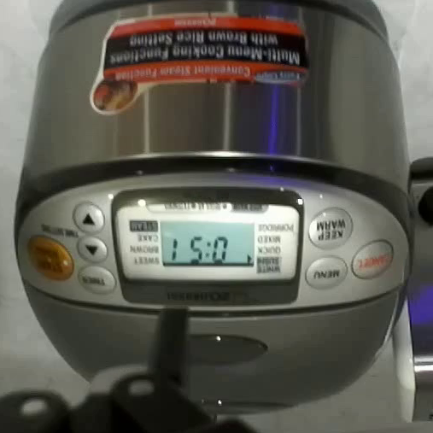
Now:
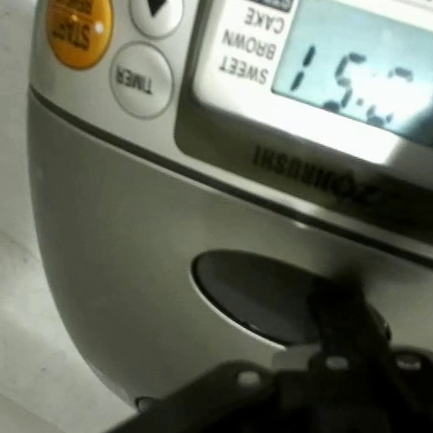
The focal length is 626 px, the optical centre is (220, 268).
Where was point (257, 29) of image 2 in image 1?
[145, 242]
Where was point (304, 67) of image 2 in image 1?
[175, 249]
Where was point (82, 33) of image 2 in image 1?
[56, 265]
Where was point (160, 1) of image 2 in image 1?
[94, 248]
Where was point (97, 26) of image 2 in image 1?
[64, 262]
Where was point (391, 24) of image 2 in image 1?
[207, 223]
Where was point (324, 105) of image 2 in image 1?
[191, 262]
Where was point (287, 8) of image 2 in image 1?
[156, 229]
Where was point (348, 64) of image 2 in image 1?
[195, 242]
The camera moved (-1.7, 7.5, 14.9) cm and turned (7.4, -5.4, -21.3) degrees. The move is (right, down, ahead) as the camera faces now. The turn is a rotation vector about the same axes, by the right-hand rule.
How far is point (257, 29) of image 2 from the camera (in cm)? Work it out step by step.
In image 1: (145, 242)
Lens distortion: small
Without the rotation = (145, 242) rotated by (-7.4, 5.4, 21.3) degrees = (203, 307)
Parallax in y = 307 - 29 = 278 px
Pixels from centre = 307 - 268 = 39 px
Depth = (focal length * move down - pixels from centre * move ahead) / parallax = (626 * 7.5 - 39 * 14.9) / 278 = (4695 - 581.1) / 278 = 4113.9 / 278 = 14.8 cm
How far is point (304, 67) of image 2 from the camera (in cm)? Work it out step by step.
In image 1: (175, 249)
Lens distortion: small
Without the rotation = (175, 249) rotated by (-7.4, 5.4, 21.3) degrees = (228, 324)
Parallax in y = 324 - 67 = 257 px
Pixels from centre = 324 - 268 = 56 px
Depth = (focal length * move down - pixels from centre * move ahead) / parallax = (626 * 7.5 - 56 * 14.9) / 257 = (4695 - 834.4) / 257 = 3860.6 / 257 = 15.0 cm
